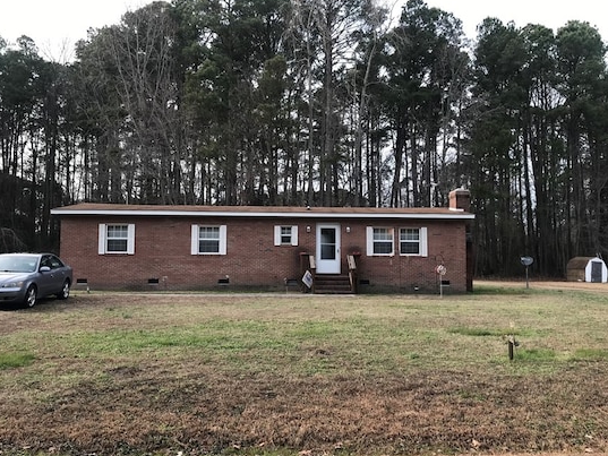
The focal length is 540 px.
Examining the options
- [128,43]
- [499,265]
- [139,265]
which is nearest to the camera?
[139,265]

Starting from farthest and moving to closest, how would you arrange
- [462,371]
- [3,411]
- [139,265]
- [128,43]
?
[128,43] → [139,265] → [462,371] → [3,411]

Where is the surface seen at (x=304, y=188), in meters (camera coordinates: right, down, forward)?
(0.00, -2.74, 37.34)

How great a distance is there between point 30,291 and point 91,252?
23.1 feet

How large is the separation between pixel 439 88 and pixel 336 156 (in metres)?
9.31

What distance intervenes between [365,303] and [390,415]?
9.70 m

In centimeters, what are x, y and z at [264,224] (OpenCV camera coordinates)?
(-149, -13, 2041)

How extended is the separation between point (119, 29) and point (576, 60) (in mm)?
31494

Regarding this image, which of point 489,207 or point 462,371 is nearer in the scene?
point 462,371

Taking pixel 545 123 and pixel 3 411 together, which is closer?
pixel 3 411

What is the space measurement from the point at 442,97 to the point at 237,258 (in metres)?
23.4

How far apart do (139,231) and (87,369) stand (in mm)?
13936

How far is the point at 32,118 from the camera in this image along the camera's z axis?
3909 centimetres

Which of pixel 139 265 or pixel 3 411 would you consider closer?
pixel 3 411

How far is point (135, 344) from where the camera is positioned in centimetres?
825

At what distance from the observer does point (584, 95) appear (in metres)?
36.9

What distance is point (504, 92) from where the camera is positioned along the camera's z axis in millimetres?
38024

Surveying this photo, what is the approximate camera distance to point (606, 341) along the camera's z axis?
343 inches

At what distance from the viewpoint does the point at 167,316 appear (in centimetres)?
1154

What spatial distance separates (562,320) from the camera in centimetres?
1128

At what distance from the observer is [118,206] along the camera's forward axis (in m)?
21.1

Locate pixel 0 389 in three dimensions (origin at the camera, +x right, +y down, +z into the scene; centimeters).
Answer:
(-331, 176, 600)

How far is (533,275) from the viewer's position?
3962cm
